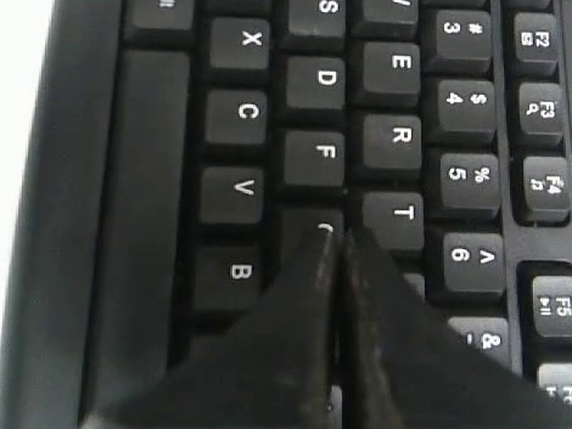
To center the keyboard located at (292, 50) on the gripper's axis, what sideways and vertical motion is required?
Move the gripper 1.1 cm to the left and 4.1 cm up.
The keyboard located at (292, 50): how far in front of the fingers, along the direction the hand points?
Looks like 4.8 cm.
